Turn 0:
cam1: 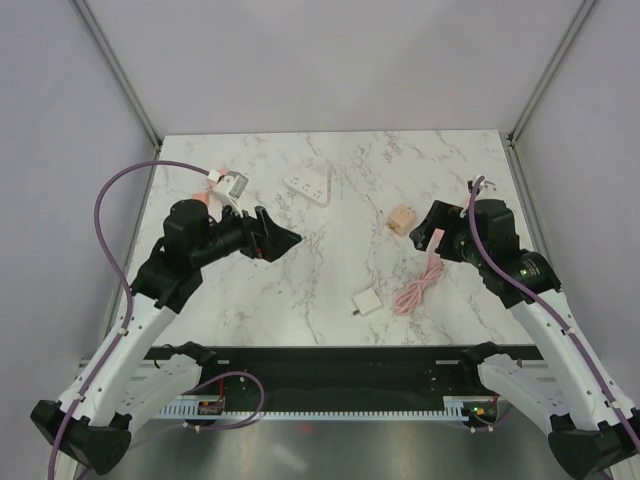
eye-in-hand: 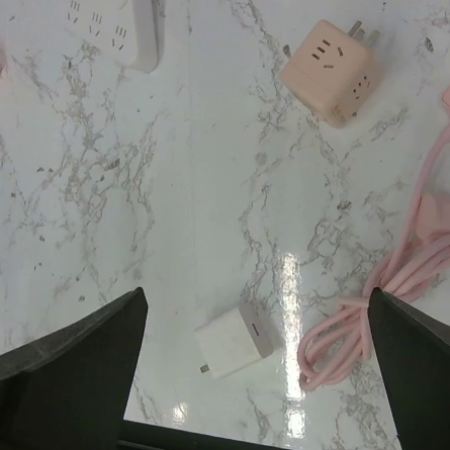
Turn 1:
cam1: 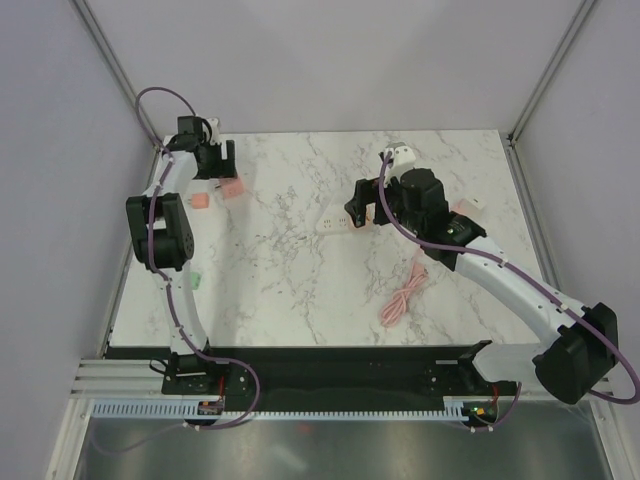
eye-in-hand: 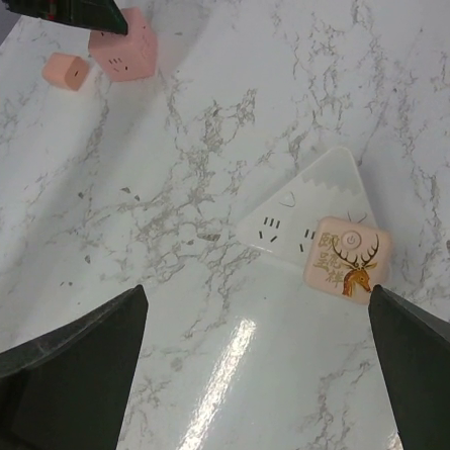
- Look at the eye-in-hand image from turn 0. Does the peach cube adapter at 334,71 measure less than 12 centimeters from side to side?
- yes
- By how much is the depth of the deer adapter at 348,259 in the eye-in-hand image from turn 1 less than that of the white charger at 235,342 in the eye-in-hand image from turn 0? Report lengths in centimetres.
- 7.5 centimeters
